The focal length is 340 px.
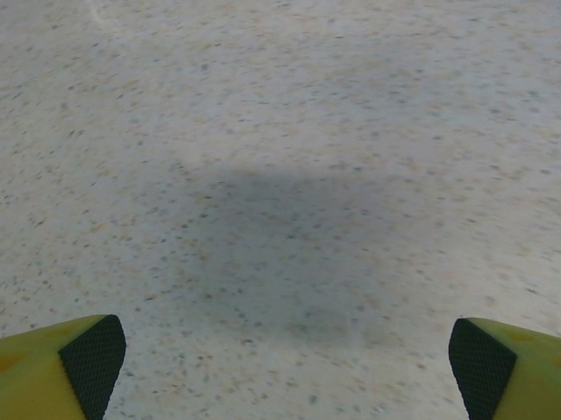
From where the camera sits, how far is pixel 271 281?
185 millimetres

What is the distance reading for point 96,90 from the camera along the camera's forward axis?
0.799ft

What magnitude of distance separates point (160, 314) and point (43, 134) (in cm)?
15.7

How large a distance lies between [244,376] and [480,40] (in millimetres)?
252

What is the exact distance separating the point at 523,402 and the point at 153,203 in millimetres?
194

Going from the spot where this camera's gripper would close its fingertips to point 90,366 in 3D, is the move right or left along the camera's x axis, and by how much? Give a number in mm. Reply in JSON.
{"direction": "left", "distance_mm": 46}

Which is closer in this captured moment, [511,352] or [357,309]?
[511,352]

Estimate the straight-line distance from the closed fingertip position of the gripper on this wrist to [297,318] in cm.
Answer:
8.7

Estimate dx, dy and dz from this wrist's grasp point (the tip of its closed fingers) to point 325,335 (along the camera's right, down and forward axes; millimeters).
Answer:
(22, 30, 79)

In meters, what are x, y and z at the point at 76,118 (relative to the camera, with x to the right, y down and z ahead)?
(-0.143, -0.064, 0.237)

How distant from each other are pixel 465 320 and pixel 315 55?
0.658 ft

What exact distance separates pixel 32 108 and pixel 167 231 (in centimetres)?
14.9

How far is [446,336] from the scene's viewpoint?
0.166 metres

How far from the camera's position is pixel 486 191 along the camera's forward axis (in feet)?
0.620

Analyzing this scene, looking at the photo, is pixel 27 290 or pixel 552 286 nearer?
pixel 552 286

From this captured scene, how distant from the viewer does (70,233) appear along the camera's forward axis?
0.207m

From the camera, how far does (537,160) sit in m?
0.192

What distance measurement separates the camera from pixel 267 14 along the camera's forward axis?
0.822 feet

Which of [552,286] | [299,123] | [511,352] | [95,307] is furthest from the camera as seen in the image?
[299,123]

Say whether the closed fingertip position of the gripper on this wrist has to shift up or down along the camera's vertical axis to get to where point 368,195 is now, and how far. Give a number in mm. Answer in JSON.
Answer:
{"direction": "up", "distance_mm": 42}

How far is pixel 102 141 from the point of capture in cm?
22.8

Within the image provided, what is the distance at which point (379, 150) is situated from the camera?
8.04 inches

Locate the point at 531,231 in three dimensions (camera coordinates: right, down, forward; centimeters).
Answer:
(13.3, 1.2, 17.9)

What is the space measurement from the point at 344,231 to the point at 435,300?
2.27 inches

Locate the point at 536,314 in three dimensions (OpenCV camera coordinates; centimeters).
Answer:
(12.6, 5.2, 16.6)

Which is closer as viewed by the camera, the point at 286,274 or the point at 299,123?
the point at 286,274

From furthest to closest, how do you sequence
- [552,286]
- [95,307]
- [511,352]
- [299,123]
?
1. [299,123]
2. [95,307]
3. [552,286]
4. [511,352]
